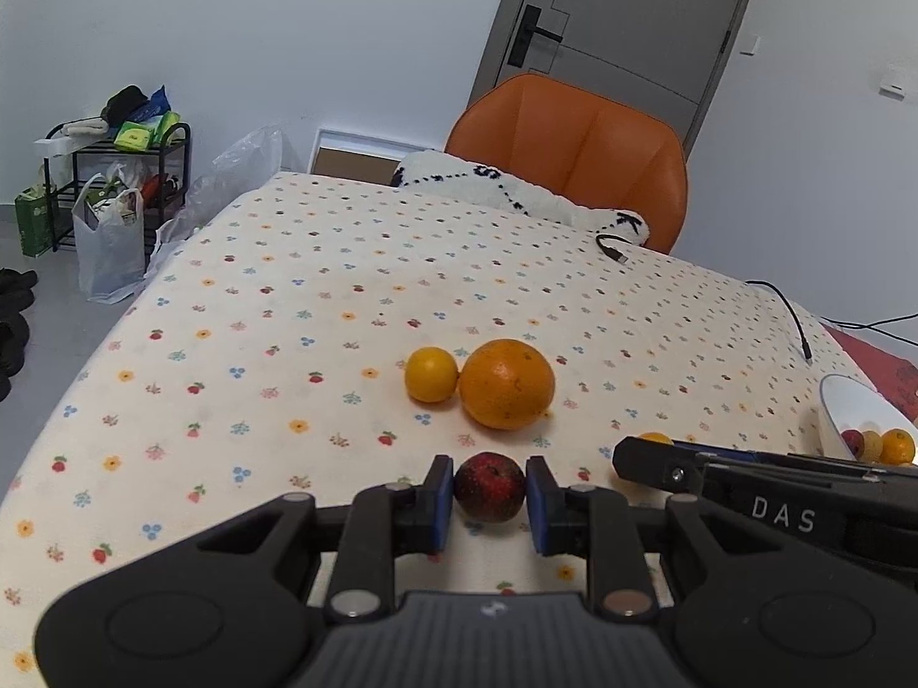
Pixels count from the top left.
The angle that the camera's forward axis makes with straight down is 56°.
